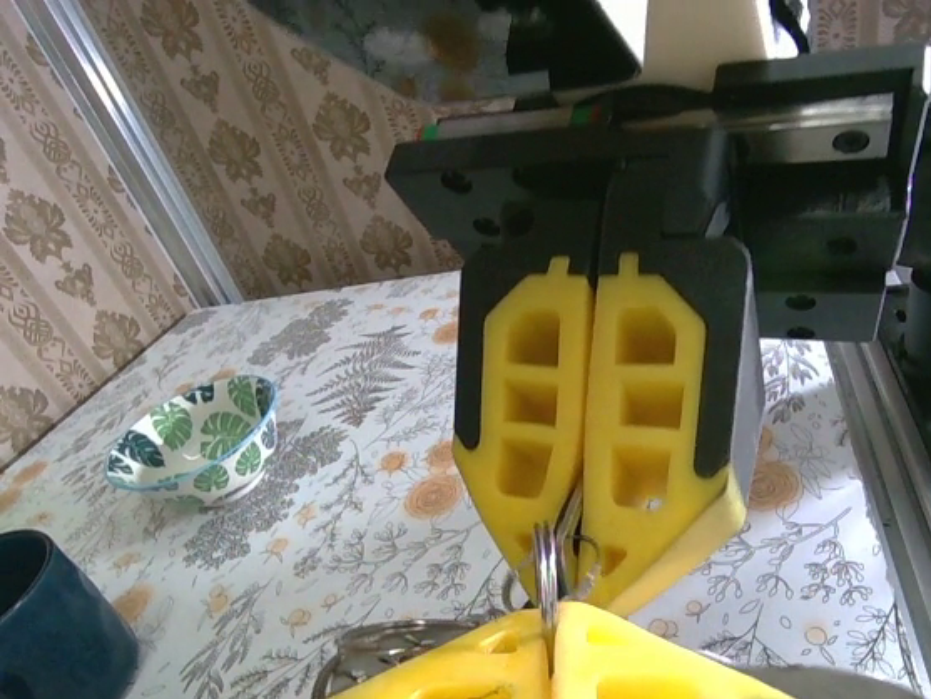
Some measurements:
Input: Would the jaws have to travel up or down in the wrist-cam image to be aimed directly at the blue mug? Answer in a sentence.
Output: For pointing at the blue mug, the required shift in the wrist image is down.
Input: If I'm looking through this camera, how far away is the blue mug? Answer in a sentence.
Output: The camera depth at the blue mug is 31.7 cm.
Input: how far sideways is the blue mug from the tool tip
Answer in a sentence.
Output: The left-right offset of the blue mug with respect to the end effector is 23.5 cm to the left.
